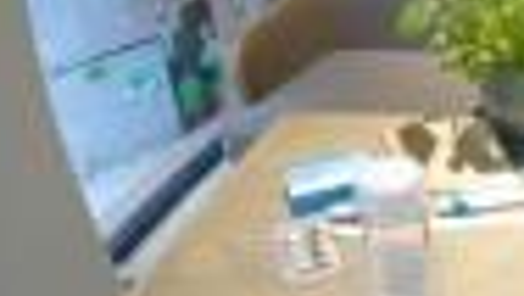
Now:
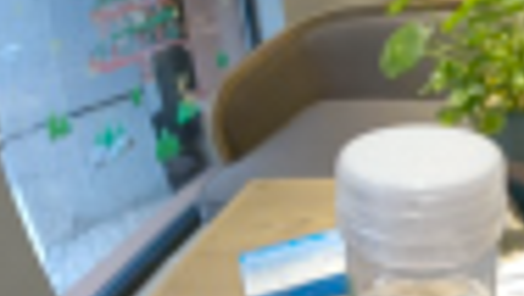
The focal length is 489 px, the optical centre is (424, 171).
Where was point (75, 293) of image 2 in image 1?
[104, 222]
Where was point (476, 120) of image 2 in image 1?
[469, 70]
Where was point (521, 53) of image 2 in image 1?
[505, 21]
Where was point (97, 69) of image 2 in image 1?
[131, 18]
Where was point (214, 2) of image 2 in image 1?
out of view
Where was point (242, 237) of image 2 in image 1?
[279, 158]
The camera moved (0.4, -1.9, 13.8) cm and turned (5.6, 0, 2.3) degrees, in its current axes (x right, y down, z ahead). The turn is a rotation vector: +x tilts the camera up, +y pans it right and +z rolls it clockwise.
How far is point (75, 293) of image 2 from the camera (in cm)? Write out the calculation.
Same point in image 1: (104, 222)
Lens distortion: too large to triangulate
Depth by eye ≈ 87.9 cm
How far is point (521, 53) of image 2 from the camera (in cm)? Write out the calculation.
Same point in image 1: (505, 21)
Lens distortion: too large to triangulate
Depth by eye ≈ 40.5 cm
